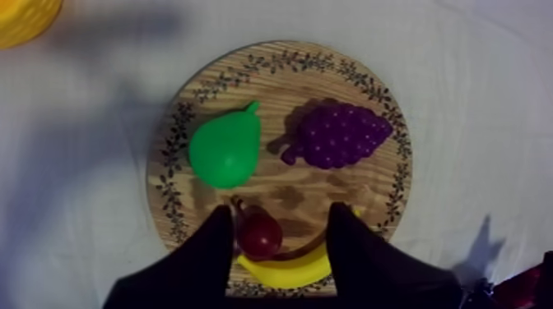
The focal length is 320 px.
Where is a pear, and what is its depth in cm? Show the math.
Pixel: (223, 149)
Opposite edges: (192, 167), (259, 137)
Apparent size = √((259 − 192)² + (167 − 137)²) = 73 px
True size ≈ 7.2 cm
Distance from the camera = focal length × true size / apparent size = 320 × 7.2 / 73 = 31.6 cm
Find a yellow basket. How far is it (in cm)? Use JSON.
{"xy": [27, 15], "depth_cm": 19.4}
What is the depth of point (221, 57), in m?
0.33
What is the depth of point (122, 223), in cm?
33.5
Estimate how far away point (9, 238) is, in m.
0.30
